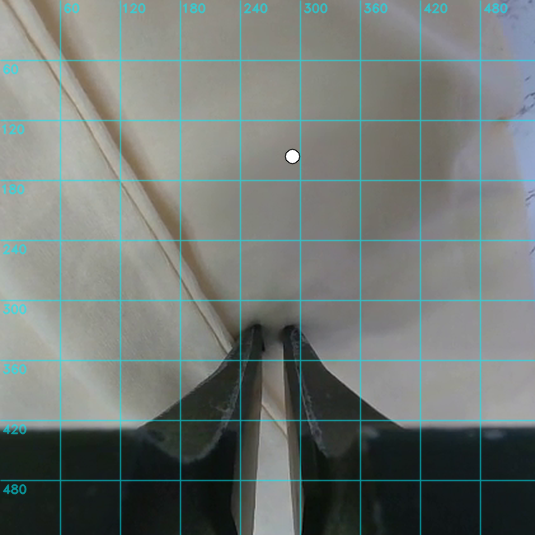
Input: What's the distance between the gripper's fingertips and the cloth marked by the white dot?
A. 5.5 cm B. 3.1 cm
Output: A.
